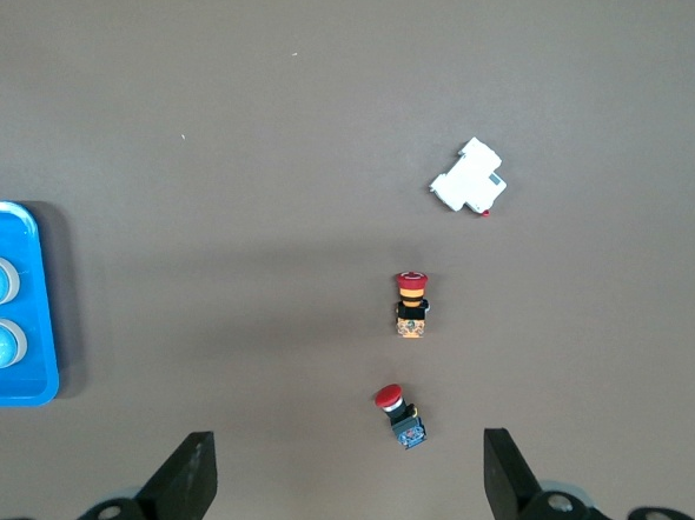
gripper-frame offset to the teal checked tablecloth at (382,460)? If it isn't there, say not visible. not visible
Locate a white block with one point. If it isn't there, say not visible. (468,178)
